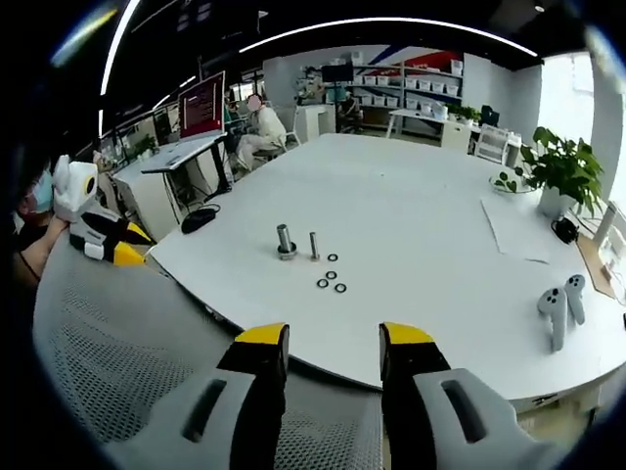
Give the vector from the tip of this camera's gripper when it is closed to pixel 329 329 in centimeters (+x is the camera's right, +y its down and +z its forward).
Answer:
(-0.6, 7.9, 14.4)

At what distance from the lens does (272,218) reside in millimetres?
495

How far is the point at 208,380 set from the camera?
51mm

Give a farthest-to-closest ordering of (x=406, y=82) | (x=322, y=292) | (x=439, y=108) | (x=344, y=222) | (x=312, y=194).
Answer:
(x=406, y=82) > (x=439, y=108) > (x=312, y=194) > (x=344, y=222) > (x=322, y=292)

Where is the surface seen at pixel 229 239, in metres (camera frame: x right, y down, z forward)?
(-0.222, 0.011, 0.444)

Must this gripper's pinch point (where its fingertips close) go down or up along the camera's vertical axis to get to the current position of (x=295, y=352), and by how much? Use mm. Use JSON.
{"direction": "down", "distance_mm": 103}

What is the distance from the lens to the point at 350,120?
13.654ft

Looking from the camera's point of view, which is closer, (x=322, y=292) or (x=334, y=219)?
(x=322, y=292)

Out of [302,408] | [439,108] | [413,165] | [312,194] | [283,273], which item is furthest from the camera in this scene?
[439,108]

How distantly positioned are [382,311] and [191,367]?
0.986 ft

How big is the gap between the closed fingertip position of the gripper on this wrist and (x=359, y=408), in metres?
0.17

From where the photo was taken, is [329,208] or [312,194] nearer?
[329,208]

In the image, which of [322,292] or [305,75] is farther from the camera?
[305,75]

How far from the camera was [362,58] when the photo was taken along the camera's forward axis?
3.77 meters

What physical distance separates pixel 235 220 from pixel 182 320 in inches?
11.61

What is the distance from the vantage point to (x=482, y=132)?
1.95 m

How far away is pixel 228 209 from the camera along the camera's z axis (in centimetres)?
55.2

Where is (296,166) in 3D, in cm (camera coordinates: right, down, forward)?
(-10.9, -26.2, 76.4)

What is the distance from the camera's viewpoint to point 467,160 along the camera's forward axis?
2.747 feet

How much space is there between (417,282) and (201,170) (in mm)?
2346

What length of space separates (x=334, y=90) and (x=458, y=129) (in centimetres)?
251.2

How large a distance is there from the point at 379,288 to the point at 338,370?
148 mm

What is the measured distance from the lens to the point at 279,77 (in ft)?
14.24

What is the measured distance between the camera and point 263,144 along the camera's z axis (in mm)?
2274

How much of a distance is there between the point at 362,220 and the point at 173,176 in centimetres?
274.2

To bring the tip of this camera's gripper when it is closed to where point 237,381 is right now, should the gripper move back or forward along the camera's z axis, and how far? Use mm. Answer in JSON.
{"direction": "back", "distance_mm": 73}

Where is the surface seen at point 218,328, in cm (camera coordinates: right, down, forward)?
(-17.3, 15.2, 28.0)
